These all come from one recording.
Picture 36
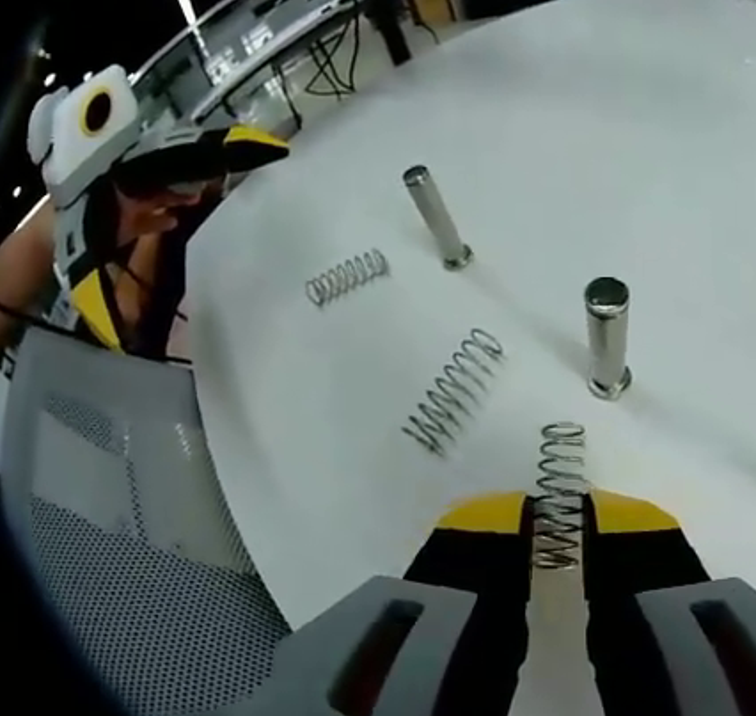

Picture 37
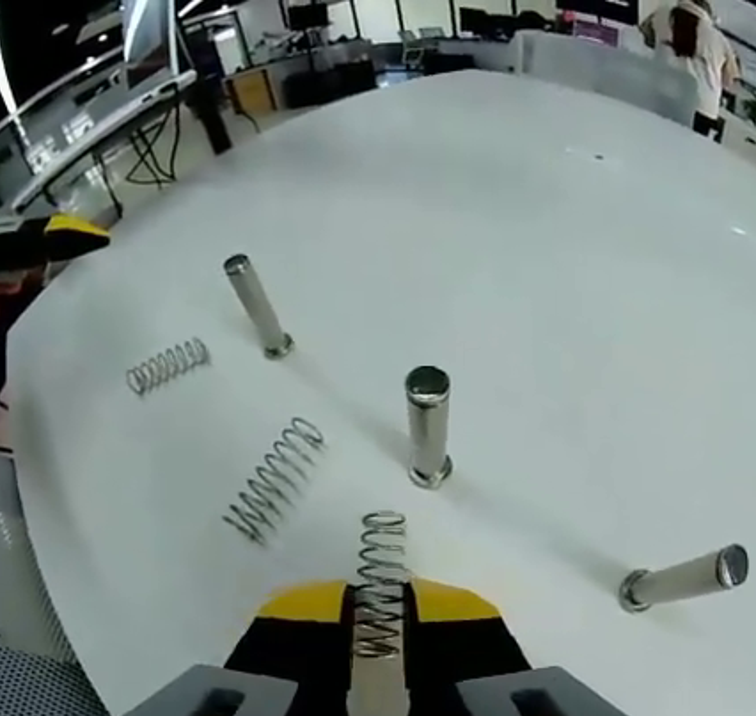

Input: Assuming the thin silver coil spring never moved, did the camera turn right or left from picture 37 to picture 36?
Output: left
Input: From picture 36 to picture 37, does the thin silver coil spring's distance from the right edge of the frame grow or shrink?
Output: grow
